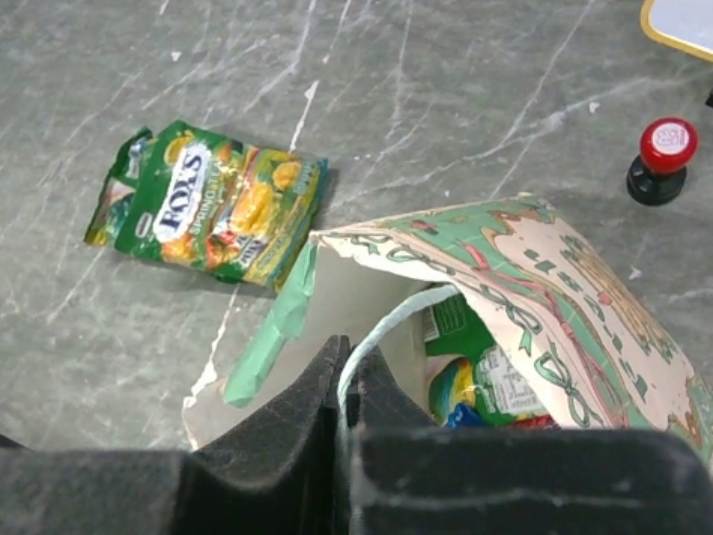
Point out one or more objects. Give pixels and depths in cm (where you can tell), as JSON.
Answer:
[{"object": "paper bag", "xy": [545, 296]}, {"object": "little red knob", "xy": [667, 148], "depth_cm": 39.0}]

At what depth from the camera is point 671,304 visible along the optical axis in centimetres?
43.2

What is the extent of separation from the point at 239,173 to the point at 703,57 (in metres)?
0.39

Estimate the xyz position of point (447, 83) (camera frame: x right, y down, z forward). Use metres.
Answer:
(0.083, -0.168, 0.540)

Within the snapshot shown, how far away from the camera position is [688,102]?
0.47 meters

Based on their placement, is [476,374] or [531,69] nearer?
[476,374]

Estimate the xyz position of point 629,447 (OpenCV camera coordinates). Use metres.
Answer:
(0.018, 0.012, 0.039)

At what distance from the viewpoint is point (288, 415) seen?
0.323 ft

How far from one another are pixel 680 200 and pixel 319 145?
315 millimetres

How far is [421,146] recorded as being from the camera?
0.53m

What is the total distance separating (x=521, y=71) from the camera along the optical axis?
0.52 m

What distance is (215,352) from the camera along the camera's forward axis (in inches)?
21.29

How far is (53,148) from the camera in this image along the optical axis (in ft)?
2.21

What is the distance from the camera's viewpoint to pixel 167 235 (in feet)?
1.75

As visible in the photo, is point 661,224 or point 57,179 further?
point 57,179

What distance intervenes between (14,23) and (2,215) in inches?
10.41

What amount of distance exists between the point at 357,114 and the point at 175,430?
1.098 feet

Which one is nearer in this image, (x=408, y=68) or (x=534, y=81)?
(x=534, y=81)
